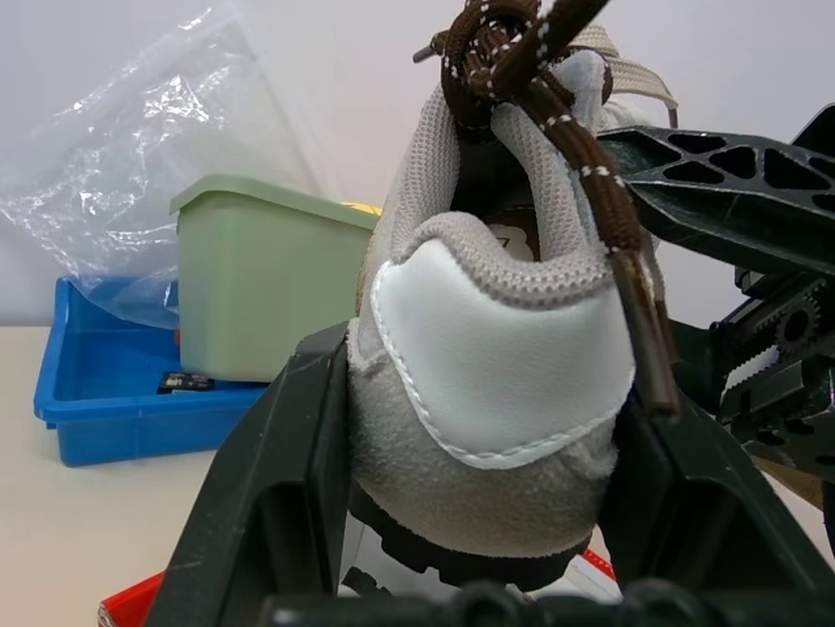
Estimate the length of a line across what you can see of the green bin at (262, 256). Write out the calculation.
True span ≈ 15.6 cm
Edge pixels: (232, 381), (280, 187)
Span in the image = √((280 - 232)² + (381 - 187)²) = 200 px
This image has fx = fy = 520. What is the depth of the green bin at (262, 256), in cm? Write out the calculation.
Distance = focal length · true span / span in the image = 520 · 15.6 / 200 = 40.6 cm
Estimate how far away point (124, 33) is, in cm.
46.7
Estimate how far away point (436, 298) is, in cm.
6.8
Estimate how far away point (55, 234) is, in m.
0.467
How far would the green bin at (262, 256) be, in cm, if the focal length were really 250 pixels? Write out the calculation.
Distance = focal length · true span / span in the image = 250 · 15.6 / 200 = 19.5 cm
